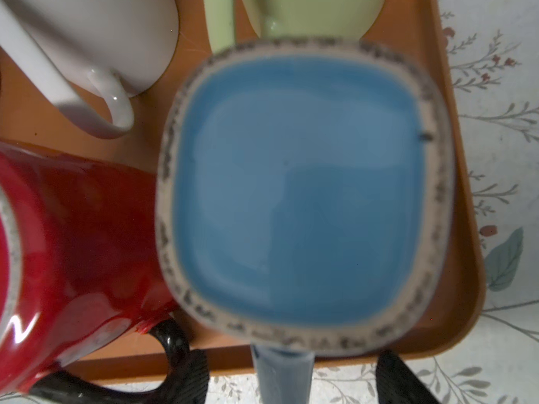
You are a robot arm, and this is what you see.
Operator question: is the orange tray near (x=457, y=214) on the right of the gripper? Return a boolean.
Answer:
True
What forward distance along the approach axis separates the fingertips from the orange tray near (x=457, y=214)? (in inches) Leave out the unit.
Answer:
2.3
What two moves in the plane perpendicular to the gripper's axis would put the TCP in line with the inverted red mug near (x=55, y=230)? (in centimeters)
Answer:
left 7.4; up 4.9
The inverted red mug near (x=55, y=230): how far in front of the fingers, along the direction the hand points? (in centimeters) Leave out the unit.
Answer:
0.6
